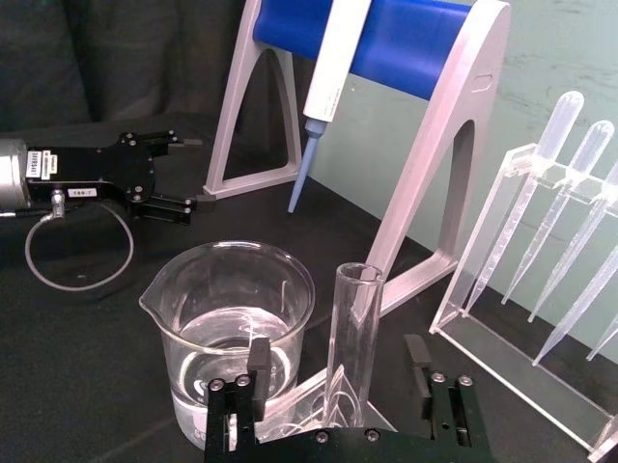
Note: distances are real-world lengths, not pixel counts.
Input: How far is the spot at 545,432 to the spot at 259,82? Reply in plain English.
Output: Roughly 80.5 centimetres in a straight line.
Input: Checking: how far is the spot at 545,432 from my camera right now? Reply in plain English.
Output: Approximately 29.8 centimetres.
Input: How distant is the spot at 449,23 from the spot at 124,254? Reply in plain English.
Output: approx 37.8 centimetres
Input: What's the range from the camera to the spot at 259,82? Reply in plain English.
Output: 85.6 centimetres or so.
